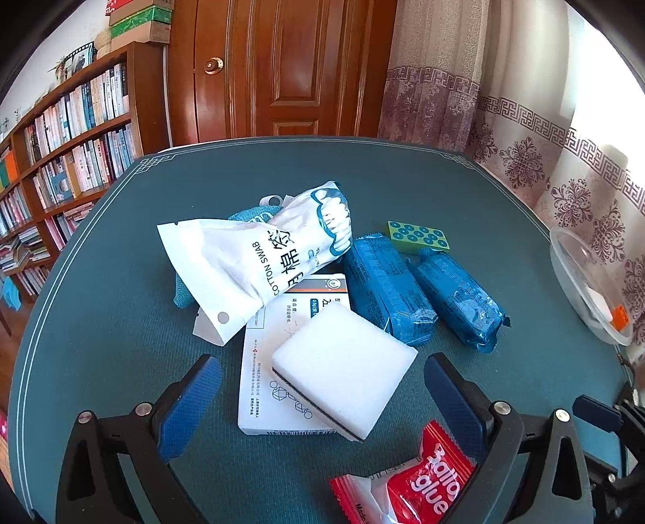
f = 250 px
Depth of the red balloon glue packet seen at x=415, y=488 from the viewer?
About 0.081m
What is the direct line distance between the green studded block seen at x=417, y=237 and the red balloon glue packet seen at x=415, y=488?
About 0.198m
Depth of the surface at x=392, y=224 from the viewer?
About 0.226m
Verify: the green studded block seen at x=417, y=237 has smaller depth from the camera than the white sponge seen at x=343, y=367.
No
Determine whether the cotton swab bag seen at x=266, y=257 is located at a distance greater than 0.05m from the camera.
Yes
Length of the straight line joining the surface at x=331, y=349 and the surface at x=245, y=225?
About 0.080m
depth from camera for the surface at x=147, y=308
About 0.158m
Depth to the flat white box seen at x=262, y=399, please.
About 0.110m
